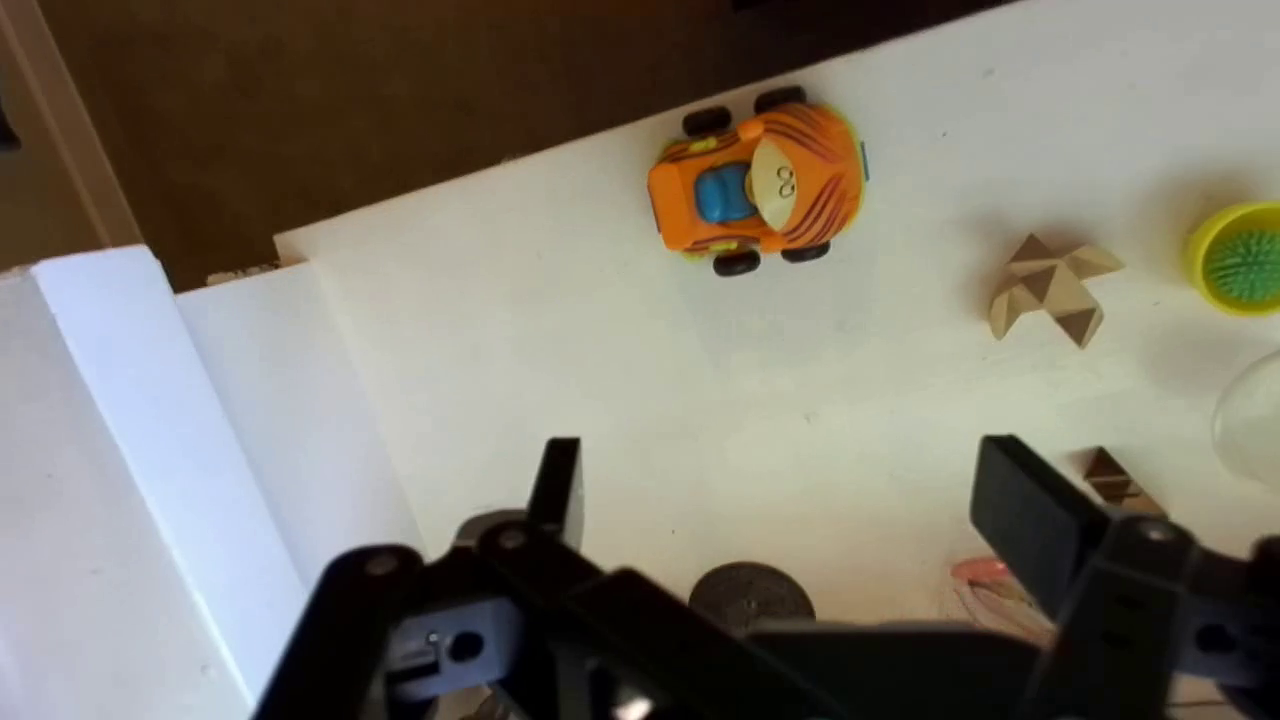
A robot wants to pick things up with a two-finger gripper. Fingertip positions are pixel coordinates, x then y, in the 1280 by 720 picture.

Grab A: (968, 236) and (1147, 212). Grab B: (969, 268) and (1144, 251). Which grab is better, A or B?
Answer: B

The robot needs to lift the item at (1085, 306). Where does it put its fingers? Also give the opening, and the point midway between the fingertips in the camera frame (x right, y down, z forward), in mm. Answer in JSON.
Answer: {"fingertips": [[987, 350], [1107, 227]], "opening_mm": 90, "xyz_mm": [228, -42, 419]}

